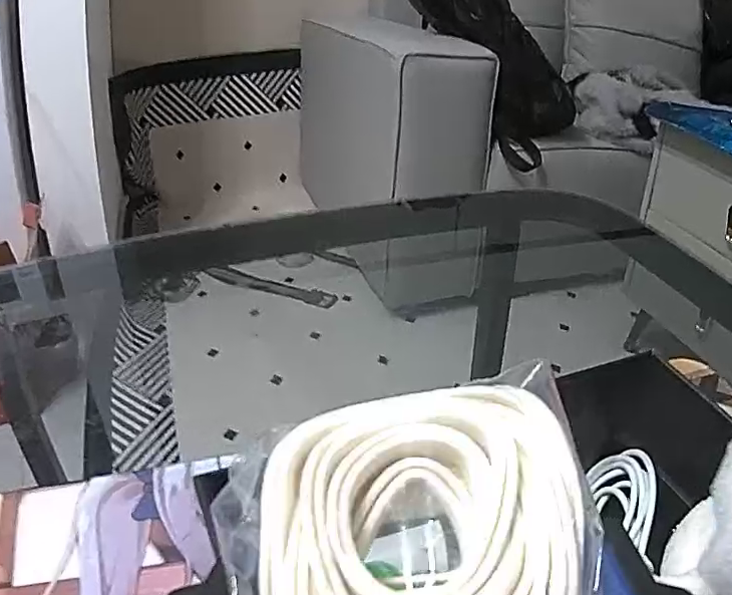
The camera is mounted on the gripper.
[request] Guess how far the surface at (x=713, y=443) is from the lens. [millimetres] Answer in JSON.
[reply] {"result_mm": 194}
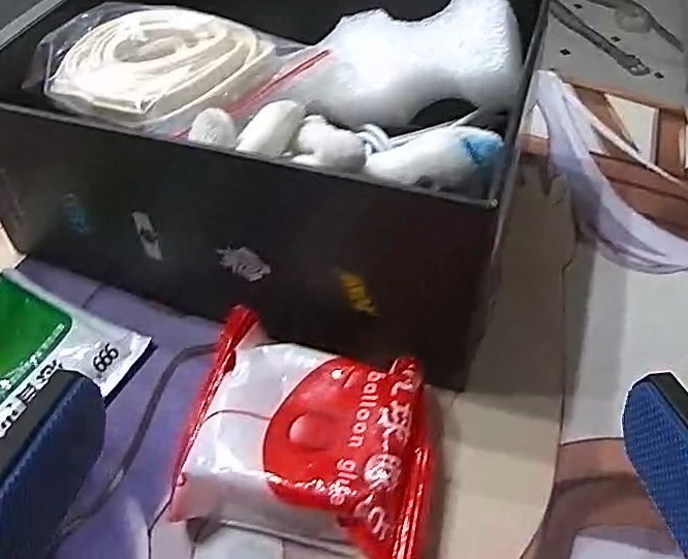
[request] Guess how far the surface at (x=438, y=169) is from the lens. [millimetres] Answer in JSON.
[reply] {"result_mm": 175}
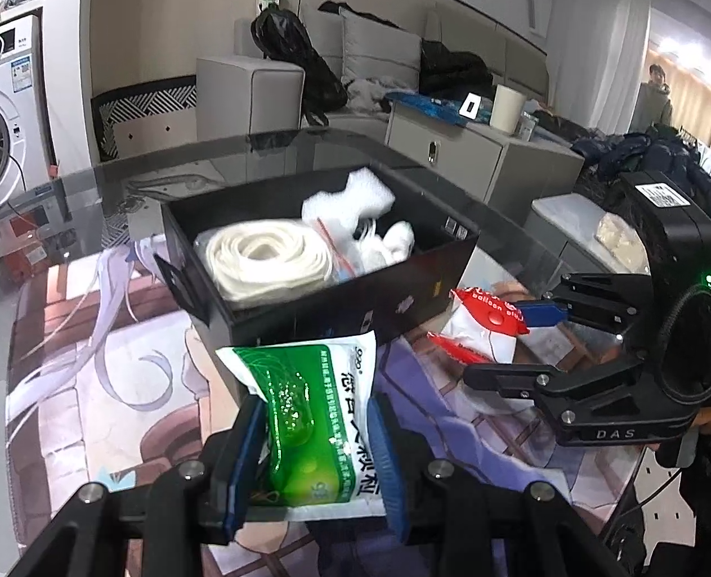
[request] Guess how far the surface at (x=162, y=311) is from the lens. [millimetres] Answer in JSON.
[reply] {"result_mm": 216}
